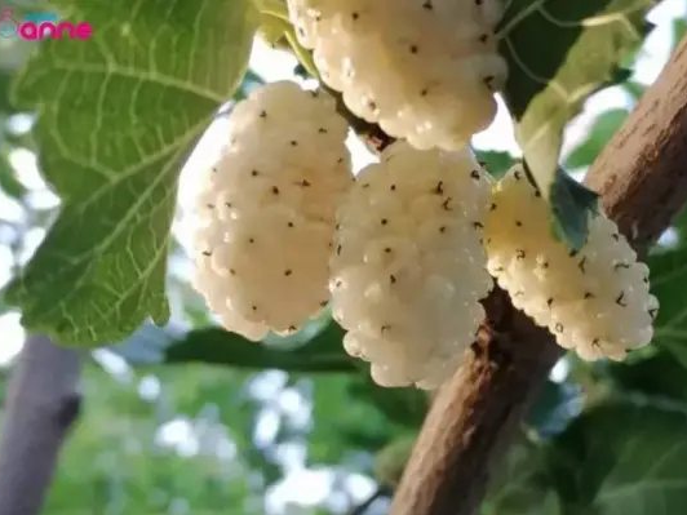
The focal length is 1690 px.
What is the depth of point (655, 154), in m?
0.187
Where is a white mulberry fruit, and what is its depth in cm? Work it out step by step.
Pixel: (271, 211)
Endpoints: (248, 337), (297, 87)
Apparent size = √((297 - 248)² + (337 - 87)²) = 255 px
Real size ≈ 2.5 cm
Distance from the camera = focal length × real size / apparent size = 1690 × 2.5 / 255 = 16.6 cm
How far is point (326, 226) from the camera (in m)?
0.166
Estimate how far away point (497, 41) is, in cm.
15.4
